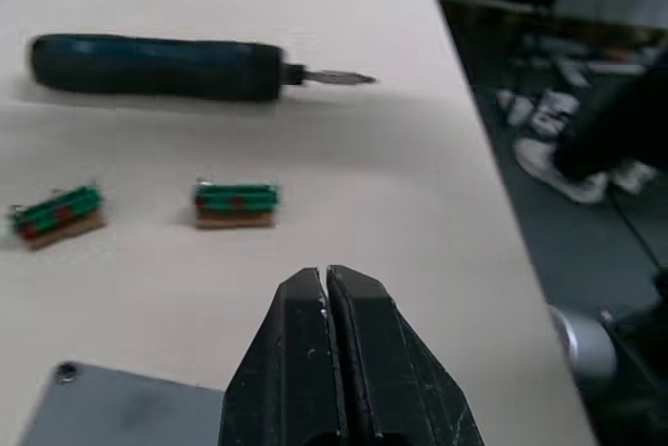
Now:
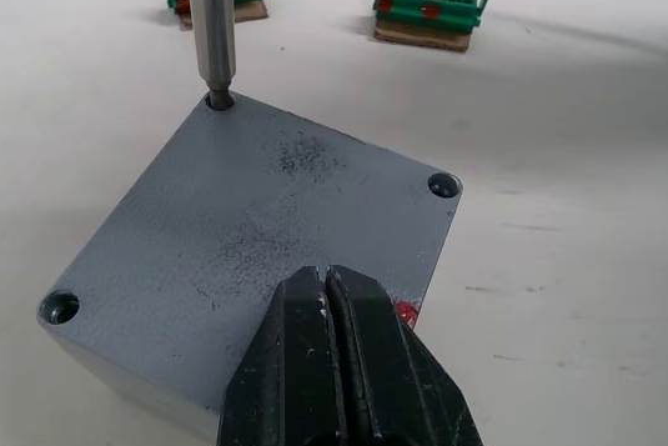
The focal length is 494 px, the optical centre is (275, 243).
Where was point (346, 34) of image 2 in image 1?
[174, 229]
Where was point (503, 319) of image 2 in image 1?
out of view
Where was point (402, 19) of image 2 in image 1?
[216, 210]
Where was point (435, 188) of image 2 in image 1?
hidden
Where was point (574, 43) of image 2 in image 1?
[356, 198]
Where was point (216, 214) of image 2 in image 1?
out of view
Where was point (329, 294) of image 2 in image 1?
on the gripper
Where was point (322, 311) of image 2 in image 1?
on the gripper
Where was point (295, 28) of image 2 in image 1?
[129, 231]
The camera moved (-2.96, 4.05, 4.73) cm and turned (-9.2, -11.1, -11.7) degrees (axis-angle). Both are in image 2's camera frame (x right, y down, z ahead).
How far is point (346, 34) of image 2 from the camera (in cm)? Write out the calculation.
Same point in image 1: (174, 229)
Lens distortion: small
Corrected for the turn = (174, 229) rotated by (9.2, 11.1, 11.7) degrees = (283, 139)
Disparity in y = 139 - 34 = 105 px
Pixels from centre = 139 - 243 = -104 px
Depth = (focal length * move down - pixels from centre * move ahead) / disparity = (494 * 4.05 - (-104) * 4.73) / 105 = (2000.7 - (-491.92)) / 105 = 2492.62 / 105 = 23.7 cm
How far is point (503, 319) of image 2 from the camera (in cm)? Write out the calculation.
Same point in image 1: out of view, so can't triangulate
Estimated depth ~ 16.5 cm
